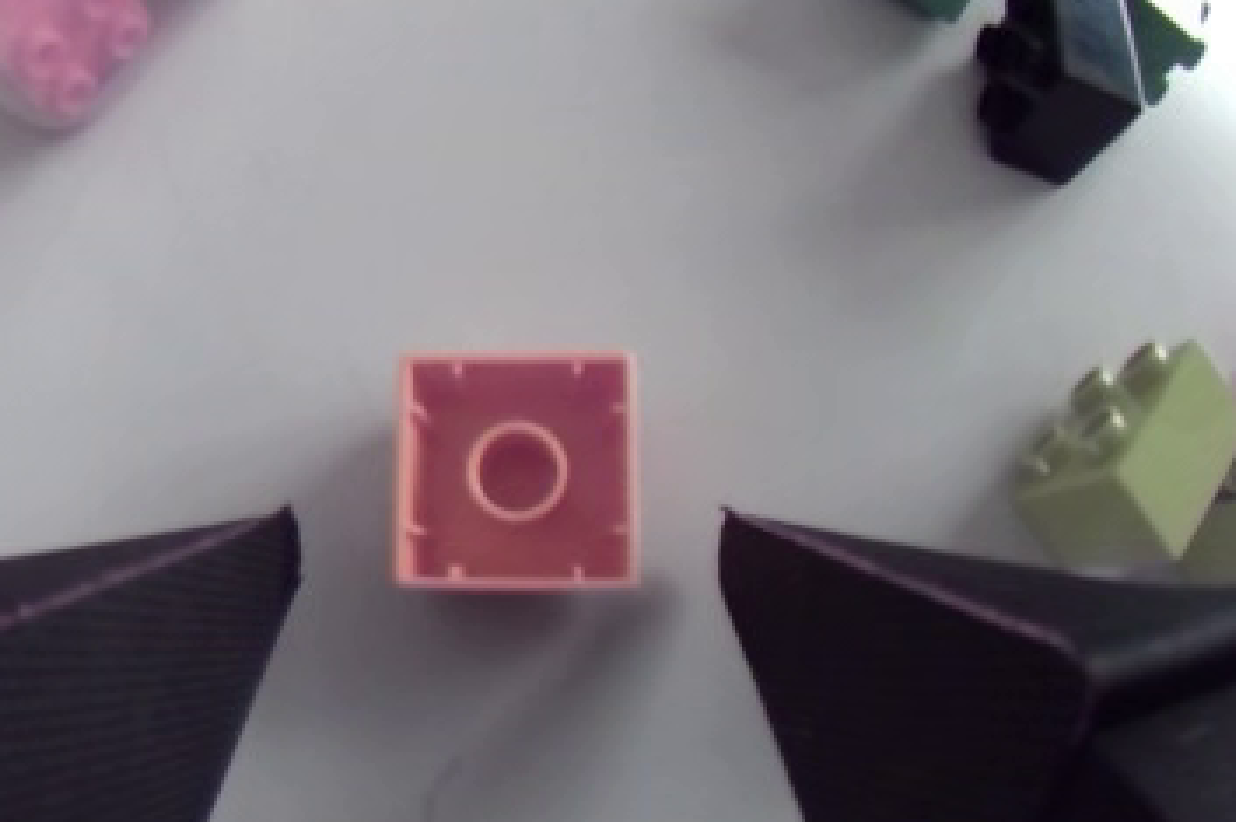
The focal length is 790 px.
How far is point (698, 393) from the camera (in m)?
0.125
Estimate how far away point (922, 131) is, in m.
0.137
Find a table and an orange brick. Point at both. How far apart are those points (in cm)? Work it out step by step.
Table: pixel (120, 281), depth ≈ 13.9 cm
Orange brick: pixel (512, 470), depth ≈ 10.5 cm
Offset across the image ≈ 7.9 cm
Depth offset = 13.9 - 10.5 = 3.4 cm
Distance = √(offset across the image² + depth offset²) = √(7.9² + 3.4²) = 8.6 cm
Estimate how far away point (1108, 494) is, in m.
0.089
